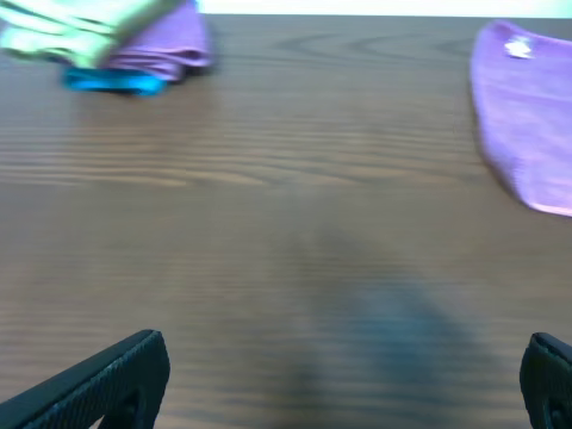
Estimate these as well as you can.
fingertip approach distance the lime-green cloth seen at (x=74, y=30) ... 0.28 m
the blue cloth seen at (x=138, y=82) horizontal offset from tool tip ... 0.20 m left
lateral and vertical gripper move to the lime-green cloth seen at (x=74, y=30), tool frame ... 0.22 m left, then 0.07 m up
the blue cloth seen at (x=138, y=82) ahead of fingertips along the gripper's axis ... 0.33 m
